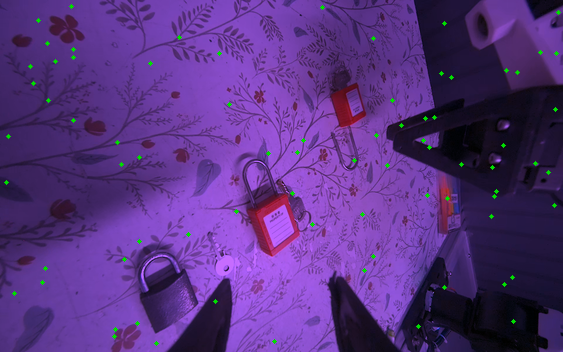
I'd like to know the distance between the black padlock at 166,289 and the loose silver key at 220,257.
My estimate is 1.9 in.
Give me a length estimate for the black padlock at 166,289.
It measures roughly 2.0 in.
